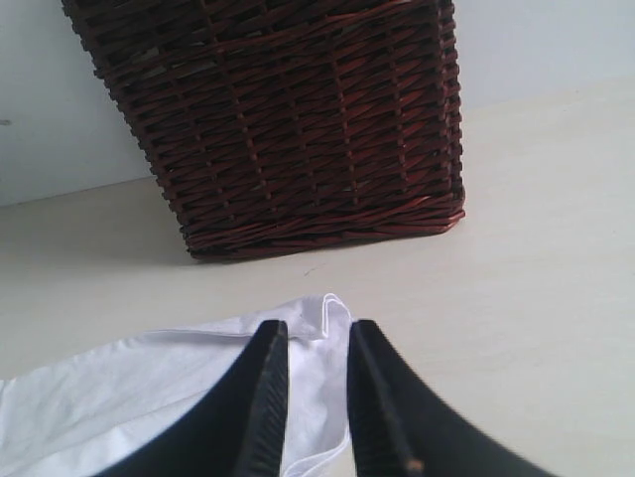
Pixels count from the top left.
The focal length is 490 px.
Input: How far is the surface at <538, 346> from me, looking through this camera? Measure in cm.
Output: Somewhere near 33.5 centimetres.
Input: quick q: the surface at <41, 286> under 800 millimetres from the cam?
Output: Yes.
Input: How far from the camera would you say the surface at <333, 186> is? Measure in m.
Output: Roughly 0.442 metres.
